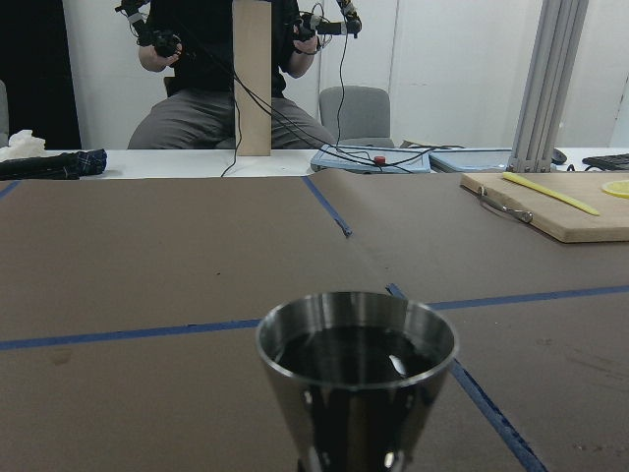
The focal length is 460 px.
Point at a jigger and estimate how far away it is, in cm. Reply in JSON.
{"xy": [357, 361], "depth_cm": 12.3}
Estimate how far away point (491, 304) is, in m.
0.376
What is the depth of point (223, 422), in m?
0.246
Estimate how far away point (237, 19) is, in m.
1.158
